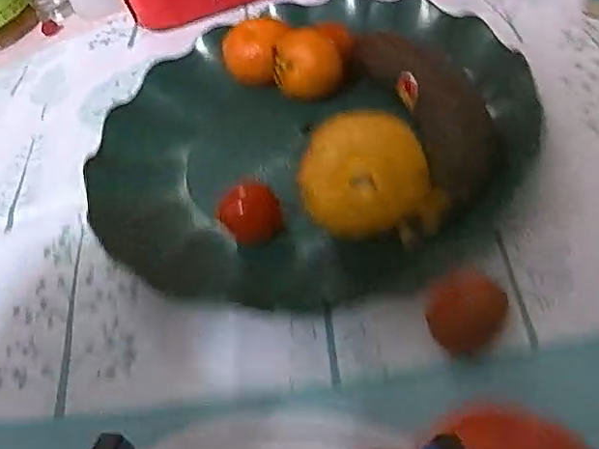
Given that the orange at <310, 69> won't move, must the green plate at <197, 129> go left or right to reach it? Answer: Right.
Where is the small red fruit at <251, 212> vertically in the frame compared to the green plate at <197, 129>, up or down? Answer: Down.
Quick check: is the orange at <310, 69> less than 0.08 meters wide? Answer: Yep.
